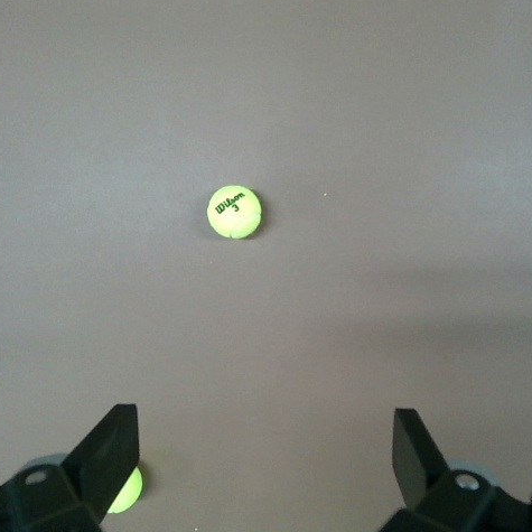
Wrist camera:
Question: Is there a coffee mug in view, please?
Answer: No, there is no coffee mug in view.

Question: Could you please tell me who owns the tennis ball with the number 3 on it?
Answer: Sorry, the photo can't show that.

Question: In this image, is the ball near x=235, y=211 narrower than 12 centimetres?
Answer: yes

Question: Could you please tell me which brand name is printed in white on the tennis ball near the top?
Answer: The printing is black; it says Wilson.

